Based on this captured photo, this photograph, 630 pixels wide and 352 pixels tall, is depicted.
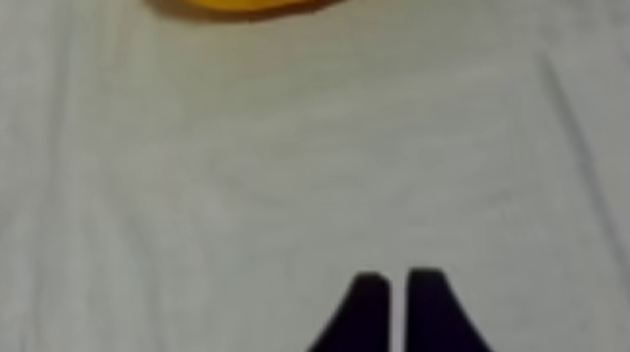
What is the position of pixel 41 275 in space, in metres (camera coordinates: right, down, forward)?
(-0.122, 0.044, 0.318)

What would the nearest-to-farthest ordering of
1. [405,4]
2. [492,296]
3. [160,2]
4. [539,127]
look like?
[492,296], [539,127], [405,4], [160,2]

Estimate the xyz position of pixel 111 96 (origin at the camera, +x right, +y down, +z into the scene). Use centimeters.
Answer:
(-10.0, -3.8, 36.2)

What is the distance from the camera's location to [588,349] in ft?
0.815

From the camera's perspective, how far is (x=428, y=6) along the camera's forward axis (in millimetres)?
346

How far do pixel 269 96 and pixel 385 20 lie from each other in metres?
0.065

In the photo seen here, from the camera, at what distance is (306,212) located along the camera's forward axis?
0.303m

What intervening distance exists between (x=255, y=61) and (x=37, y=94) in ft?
0.398

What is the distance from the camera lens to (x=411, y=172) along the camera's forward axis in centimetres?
30.2

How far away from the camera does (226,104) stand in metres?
0.342

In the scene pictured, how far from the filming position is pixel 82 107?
362mm

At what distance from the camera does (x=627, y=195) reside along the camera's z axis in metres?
0.275

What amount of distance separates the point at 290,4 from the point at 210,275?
5.62 inches

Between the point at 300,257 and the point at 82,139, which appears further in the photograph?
the point at 82,139

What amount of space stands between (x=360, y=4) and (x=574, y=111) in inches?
4.59

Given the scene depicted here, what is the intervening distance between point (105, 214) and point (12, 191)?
5.9cm

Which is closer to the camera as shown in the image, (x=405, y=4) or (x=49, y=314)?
(x=49, y=314)

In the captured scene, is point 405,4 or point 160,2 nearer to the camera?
point 405,4

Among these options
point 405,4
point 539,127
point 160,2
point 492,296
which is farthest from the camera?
point 160,2

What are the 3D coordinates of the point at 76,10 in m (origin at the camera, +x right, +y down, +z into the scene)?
(-0.135, -0.091, 0.403)

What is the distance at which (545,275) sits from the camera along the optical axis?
0.267 m

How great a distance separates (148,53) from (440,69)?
0.482ft

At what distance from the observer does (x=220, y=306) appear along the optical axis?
291 mm
